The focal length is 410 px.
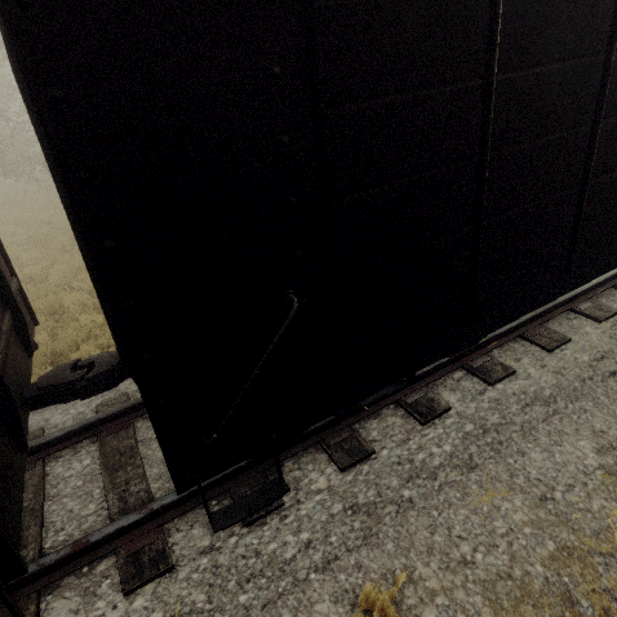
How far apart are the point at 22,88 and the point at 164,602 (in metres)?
3.76

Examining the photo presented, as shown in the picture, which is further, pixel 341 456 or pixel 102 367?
pixel 341 456

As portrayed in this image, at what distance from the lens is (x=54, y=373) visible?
12.2ft

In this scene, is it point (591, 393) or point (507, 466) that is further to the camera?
point (591, 393)

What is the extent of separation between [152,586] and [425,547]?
2.25m

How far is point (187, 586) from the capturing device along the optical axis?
11.2ft

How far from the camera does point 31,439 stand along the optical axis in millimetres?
4799

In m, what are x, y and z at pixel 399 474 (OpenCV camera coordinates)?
(0.84, 1.55, 4.16)

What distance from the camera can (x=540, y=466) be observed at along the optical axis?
14.0ft

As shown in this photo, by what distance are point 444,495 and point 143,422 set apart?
11.1 ft

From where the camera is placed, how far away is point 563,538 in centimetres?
372

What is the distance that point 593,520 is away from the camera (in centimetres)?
384

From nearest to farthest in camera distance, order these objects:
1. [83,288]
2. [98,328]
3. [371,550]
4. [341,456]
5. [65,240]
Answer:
[371,550] → [341,456] → [98,328] → [83,288] → [65,240]

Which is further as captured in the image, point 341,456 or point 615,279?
point 615,279

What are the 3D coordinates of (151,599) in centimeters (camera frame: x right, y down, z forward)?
(-125, 226, 333)

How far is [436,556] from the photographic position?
362 cm

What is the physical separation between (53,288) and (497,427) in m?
9.68

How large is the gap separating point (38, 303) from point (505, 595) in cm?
903

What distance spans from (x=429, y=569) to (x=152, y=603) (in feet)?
7.18

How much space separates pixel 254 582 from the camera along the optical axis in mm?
3465

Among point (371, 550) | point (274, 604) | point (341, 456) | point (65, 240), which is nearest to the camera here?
point (274, 604)

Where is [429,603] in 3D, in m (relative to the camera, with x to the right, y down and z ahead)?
(0.87, 2.18, 3.35)

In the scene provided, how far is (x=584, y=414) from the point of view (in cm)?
475
